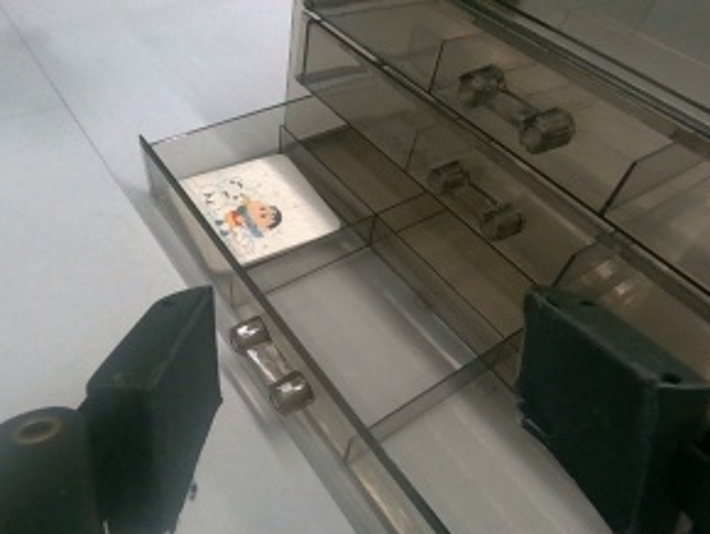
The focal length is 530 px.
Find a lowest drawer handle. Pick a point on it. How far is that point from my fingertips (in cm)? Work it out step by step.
Where the fingertips would meet: at (364, 324), depth ≈ 11.2 cm
Lowest drawer handle: at (292, 398), depth ≈ 16.1 cm
Forward = object depth - fingertip depth = 16.1 - 11.2 = 4.9 cm
Right of the fingertips ≈ -1.8 cm
Down from the fingertips ≈ 2.5 cm
Total distance = √(forward² + right² + down²) = √(4.9² + (-1.8)² + 2.5²) = 5.8 cm
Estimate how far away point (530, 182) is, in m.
0.161
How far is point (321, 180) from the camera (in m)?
0.254
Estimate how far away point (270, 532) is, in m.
0.152
